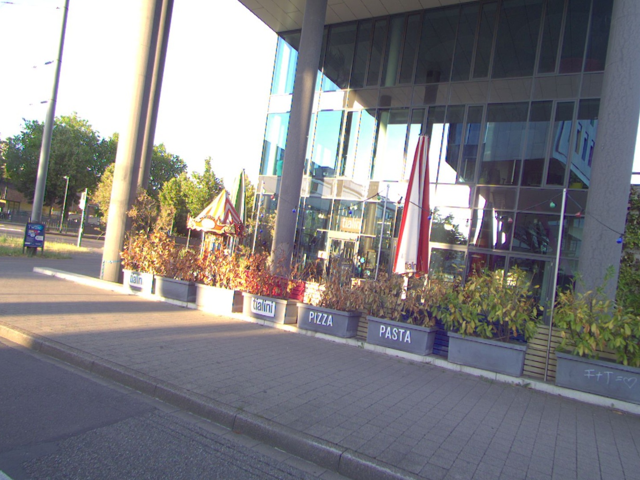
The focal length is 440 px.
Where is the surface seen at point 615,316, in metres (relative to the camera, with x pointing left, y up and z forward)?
(-3.78, -0.94, 5.53)

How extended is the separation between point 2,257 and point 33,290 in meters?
8.48

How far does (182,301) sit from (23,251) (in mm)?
11331

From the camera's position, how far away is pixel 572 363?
544cm

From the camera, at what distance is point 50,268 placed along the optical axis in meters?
13.7

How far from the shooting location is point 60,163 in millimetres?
57934

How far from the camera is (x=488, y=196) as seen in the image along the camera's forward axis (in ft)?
47.6

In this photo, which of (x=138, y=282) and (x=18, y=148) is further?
(x=18, y=148)

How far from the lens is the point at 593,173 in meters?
7.60

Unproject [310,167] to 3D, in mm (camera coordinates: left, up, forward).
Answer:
(379, 2877, 18258)

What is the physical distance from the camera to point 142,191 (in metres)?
12.6

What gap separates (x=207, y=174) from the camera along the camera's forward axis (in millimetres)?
31117

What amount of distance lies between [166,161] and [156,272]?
73.4m

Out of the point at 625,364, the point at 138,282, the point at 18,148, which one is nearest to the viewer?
the point at 625,364

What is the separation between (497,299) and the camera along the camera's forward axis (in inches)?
234

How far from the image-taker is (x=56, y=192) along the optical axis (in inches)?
2279

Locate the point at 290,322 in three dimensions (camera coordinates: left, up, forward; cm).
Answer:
(52, -144, 786)

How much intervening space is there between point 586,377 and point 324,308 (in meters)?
4.01

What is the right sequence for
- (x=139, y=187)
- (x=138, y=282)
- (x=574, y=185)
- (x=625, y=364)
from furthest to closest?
(x=574, y=185) → (x=139, y=187) → (x=138, y=282) → (x=625, y=364)

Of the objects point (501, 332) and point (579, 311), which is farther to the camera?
point (501, 332)

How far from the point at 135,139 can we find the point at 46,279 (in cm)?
405

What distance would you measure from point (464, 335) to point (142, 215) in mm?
9393

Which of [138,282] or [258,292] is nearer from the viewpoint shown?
[258,292]
